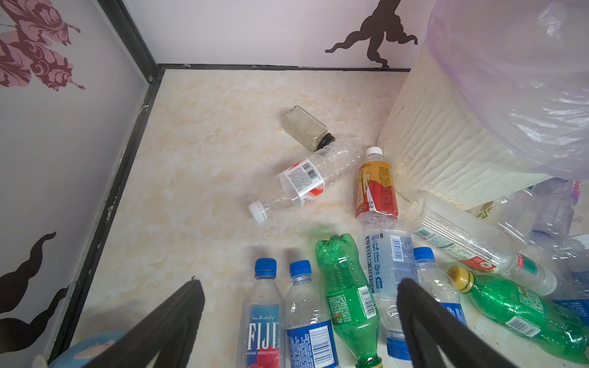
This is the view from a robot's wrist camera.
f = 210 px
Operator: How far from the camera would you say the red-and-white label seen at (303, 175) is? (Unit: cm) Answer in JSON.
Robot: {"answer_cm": 32.3}
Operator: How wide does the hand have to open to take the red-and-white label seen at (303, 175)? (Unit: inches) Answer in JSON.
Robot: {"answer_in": 1.8}
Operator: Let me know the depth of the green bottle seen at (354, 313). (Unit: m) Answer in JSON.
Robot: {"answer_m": 0.245}
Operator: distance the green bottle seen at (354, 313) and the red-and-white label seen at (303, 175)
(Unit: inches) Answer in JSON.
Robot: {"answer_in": 7.2}
